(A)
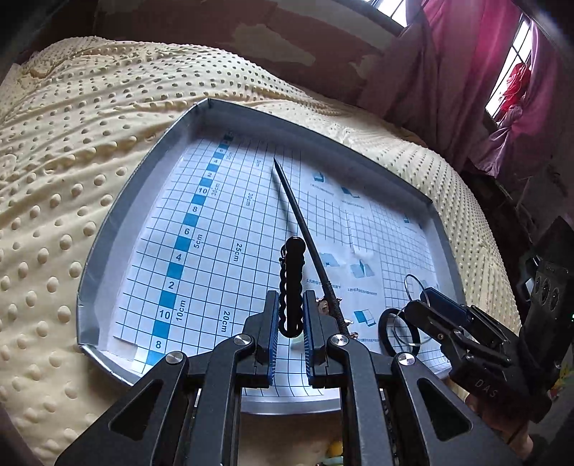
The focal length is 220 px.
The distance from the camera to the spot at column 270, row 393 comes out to 0.109 m.
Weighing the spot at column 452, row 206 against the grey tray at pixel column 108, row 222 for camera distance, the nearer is the grey tray at pixel column 108, row 222.
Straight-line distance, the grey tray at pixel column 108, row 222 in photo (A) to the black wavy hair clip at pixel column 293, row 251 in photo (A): 0.110 m.
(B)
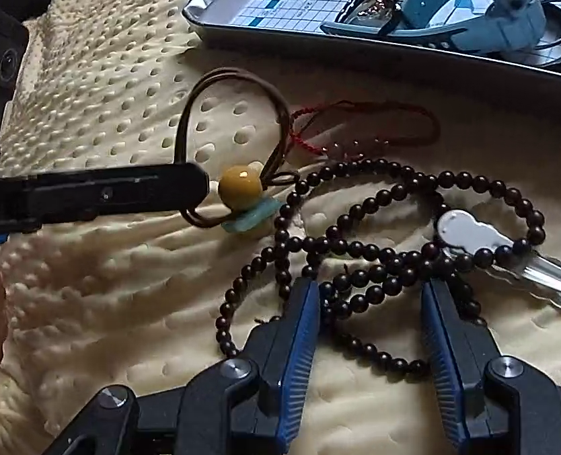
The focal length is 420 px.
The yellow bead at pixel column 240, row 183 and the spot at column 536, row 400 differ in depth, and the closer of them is the spot at column 536, row 400.
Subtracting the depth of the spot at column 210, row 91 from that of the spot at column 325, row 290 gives -0.095 m.
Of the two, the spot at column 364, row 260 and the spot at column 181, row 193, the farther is the spot at column 181, row 193.
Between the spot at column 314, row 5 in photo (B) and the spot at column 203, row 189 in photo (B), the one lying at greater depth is the spot at column 314, row 5 in photo (B).
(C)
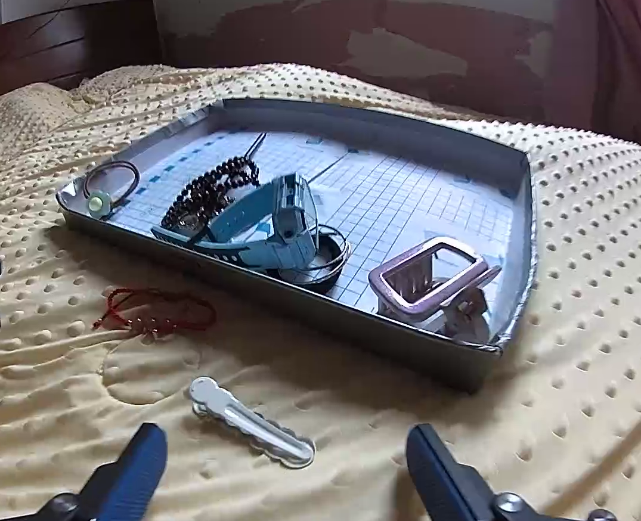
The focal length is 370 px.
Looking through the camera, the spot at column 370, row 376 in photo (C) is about 0.149 m away.
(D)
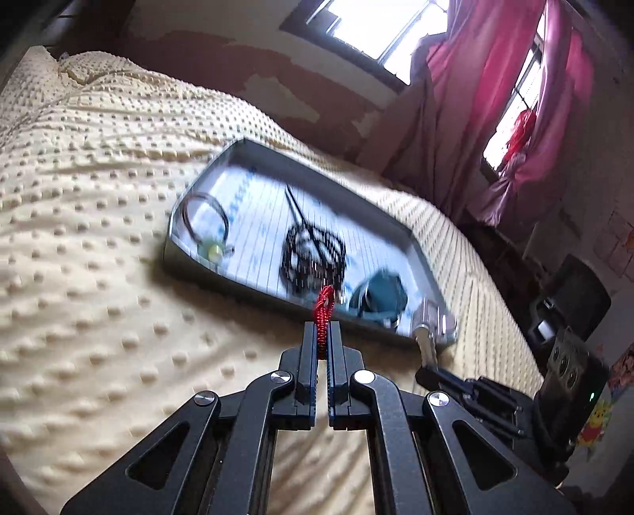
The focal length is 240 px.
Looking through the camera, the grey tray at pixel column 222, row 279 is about 0.158 m away.
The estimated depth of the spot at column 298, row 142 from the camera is 0.652 m.
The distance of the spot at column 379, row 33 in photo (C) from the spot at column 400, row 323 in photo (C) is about 1.118 m.
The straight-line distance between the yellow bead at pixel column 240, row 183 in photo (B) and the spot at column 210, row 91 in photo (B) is 0.097 m.
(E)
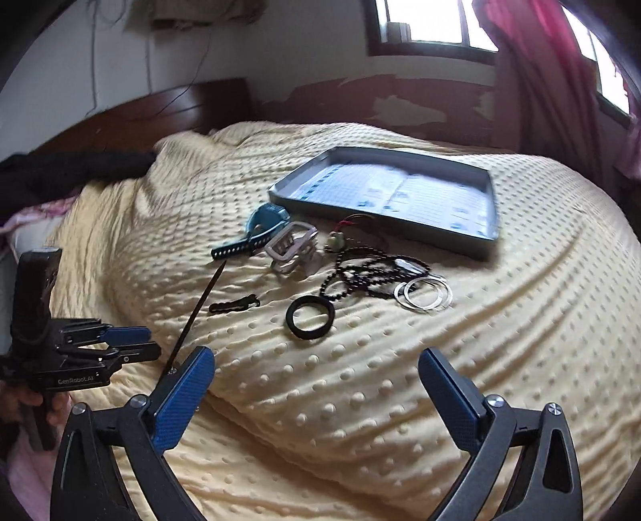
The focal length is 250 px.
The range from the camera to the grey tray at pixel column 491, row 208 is 0.302 m.
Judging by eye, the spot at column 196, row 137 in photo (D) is 0.291 m from the camera.
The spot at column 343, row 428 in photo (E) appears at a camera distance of 0.152 m.
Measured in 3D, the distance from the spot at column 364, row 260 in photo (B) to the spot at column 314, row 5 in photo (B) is 0.185 m.
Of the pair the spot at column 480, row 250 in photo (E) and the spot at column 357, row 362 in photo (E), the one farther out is the spot at column 480, row 250 in photo (E).
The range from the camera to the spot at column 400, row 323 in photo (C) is 0.141 m.
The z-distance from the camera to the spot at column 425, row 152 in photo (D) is 1.003 m.
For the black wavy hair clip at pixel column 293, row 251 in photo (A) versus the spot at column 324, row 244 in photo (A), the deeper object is the spot at column 324, row 244 in photo (A).
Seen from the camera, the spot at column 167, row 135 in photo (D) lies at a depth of 0.247 m.
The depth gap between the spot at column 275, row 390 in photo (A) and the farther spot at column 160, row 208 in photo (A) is 0.029 m.
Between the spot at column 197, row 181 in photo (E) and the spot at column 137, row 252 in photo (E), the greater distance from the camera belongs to the spot at column 197, row 181 in photo (E).
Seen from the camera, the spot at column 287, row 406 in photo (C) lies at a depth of 0.137 m.
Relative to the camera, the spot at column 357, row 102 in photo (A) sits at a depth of 0.776 m.
